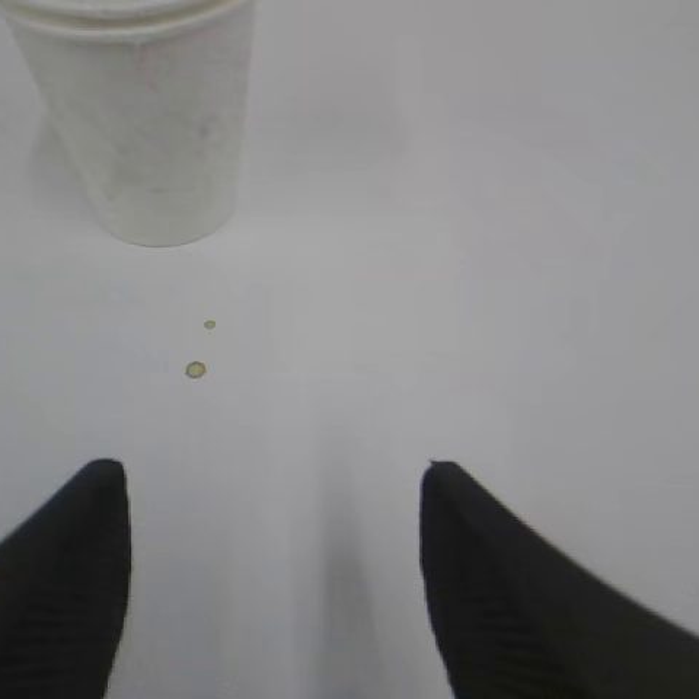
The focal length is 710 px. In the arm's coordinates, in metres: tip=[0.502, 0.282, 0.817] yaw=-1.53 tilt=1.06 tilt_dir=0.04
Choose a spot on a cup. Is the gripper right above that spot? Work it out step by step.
Cup: at (146, 117)
Where the gripper would land: (275, 633)
Offset right in the image: about -0.036 m
Offset up in the image: about 0.122 m
Image right, in the arm's axes = (cos(yaw), sin(yaw)) = (cos(-1.53), sin(-1.53)) = (0.041, -0.999)
Image up, in the arm's axes = (-sin(yaw), cos(yaw)) = (0.999, 0.041)
Move = offset right * image right + offset up * image up = -0.036 * (0.041, -0.999) + 0.122 * (0.999, 0.041) = (0.120, 0.041) m
Target = tip + move = (0.502, 0.282) + (0.120, 0.041) = (0.622, 0.323) m
Length of the move = sqrt(0.120^2 + 0.041^2) = 0.127 m
Lined up (within 0.02 m)? 0.127 >= 0.02, so no
